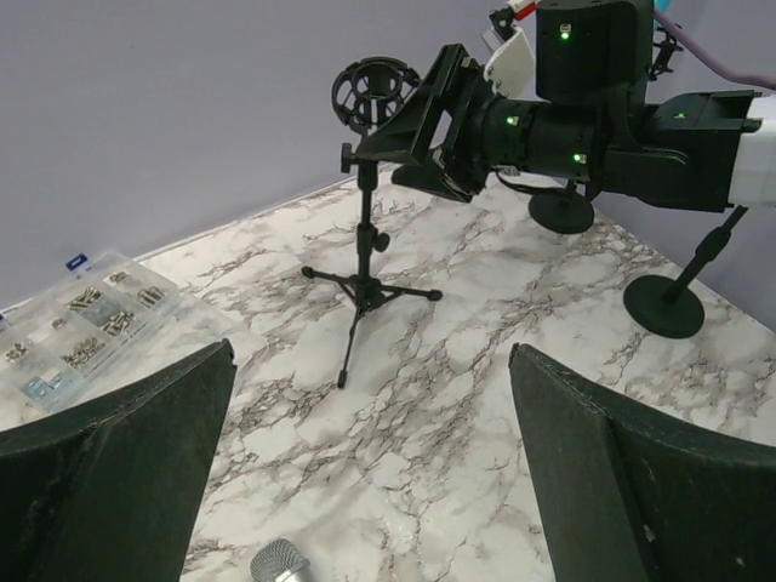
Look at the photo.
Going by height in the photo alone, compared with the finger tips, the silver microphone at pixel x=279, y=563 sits lower.
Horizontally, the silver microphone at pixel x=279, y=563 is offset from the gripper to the left.
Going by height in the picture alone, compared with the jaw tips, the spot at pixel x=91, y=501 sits lower.
